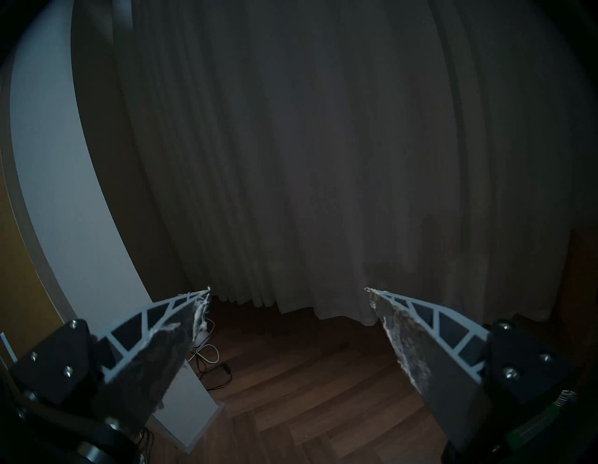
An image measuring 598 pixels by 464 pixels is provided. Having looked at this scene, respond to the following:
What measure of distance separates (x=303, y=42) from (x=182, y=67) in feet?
2.292

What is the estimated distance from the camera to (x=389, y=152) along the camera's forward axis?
83.7 centimetres

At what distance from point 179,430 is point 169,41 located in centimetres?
185.0

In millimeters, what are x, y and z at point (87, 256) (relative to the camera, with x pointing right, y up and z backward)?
(-539, -68, -508)

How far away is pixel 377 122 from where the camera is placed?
0.819 meters

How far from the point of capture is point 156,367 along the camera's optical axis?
0.219 ft

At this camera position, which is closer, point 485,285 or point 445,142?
point 445,142

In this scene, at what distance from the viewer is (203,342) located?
4.054ft

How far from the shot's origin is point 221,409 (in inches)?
33.07

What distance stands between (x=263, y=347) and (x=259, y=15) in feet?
5.082

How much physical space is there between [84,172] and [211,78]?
82.4 centimetres

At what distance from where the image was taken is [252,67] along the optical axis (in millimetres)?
931

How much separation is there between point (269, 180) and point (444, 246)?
0.822 metres

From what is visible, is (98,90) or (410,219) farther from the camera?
(98,90)

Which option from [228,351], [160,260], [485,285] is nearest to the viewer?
[485,285]

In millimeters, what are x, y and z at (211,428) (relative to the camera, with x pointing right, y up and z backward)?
(-330, -777, -763)

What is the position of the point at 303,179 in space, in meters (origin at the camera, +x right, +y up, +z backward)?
(0.036, 0.230, -1.008)

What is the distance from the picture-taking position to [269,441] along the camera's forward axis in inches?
26.84

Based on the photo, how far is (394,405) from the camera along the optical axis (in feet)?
2.322

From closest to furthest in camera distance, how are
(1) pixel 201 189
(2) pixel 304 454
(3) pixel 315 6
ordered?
1. (2) pixel 304 454
2. (3) pixel 315 6
3. (1) pixel 201 189

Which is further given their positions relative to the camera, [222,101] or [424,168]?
[222,101]

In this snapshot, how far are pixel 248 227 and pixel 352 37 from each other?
998 millimetres

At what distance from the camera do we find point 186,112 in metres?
1.182
